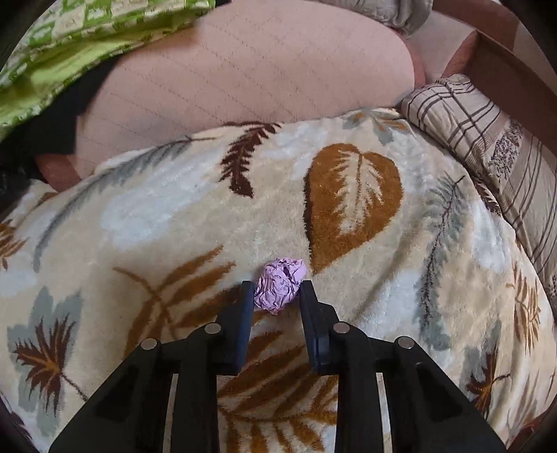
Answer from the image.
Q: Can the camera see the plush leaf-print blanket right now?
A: Yes
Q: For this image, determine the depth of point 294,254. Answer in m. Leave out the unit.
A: 0.144
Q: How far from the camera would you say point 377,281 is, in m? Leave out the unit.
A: 0.137
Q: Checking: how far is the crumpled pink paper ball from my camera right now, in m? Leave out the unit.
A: 0.111
